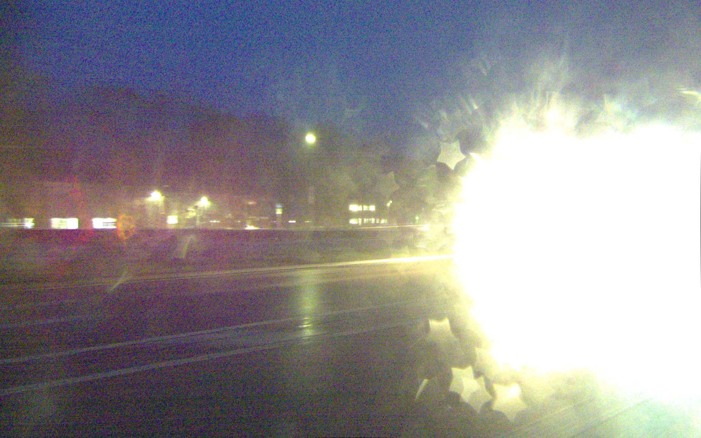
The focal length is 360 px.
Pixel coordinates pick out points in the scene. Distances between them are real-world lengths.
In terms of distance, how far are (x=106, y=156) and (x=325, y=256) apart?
35794 mm

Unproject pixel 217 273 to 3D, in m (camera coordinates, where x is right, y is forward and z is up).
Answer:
(-3.79, 9.98, -1.38)

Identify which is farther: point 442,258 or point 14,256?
point 442,258

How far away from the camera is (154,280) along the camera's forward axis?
9.07 m

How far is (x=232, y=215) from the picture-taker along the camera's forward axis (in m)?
43.5

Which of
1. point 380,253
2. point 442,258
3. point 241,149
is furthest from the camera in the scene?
point 241,149

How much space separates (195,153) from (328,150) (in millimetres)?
21006

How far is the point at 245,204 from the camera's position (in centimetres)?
4344

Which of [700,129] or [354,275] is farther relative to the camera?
[700,129]

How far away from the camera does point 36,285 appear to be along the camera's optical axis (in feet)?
25.3

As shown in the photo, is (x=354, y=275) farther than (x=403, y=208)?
No

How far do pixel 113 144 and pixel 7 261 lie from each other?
3424 cm

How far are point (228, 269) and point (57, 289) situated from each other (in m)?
3.77

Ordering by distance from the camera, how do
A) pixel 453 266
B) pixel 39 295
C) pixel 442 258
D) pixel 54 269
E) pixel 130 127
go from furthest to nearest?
pixel 130 127, pixel 442 258, pixel 453 266, pixel 54 269, pixel 39 295

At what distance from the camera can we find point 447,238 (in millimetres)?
19102

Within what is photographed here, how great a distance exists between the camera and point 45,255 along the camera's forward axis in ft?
30.6

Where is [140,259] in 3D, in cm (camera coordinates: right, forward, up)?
(-593, 1001, -101)

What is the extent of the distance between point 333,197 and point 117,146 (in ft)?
88.8

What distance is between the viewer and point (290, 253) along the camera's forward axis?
483 inches

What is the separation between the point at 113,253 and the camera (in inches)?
391

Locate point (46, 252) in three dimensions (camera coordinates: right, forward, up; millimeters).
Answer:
(-8180, 9606, -803)

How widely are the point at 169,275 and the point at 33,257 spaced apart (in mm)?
3396

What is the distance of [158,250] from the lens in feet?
37.2
